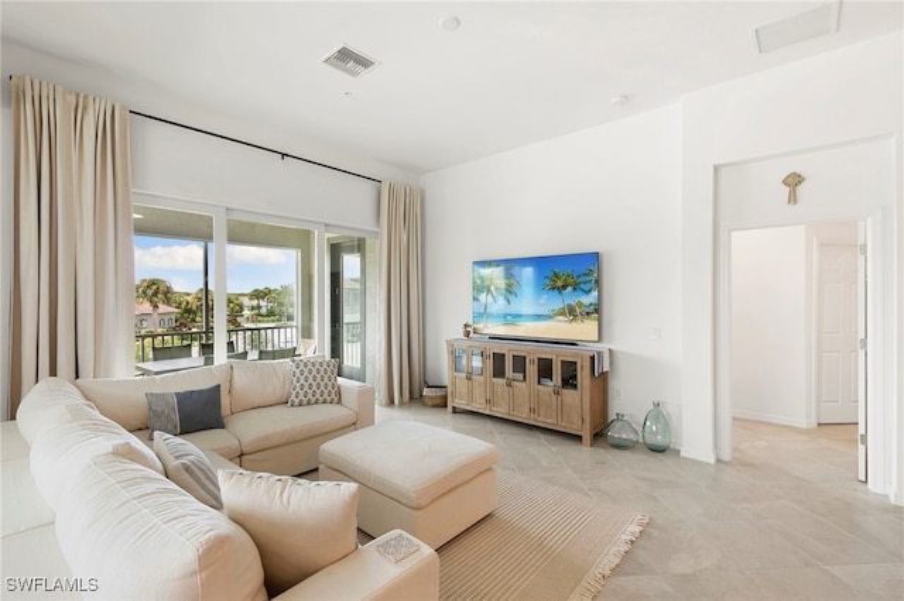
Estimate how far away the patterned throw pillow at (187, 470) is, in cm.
150.0
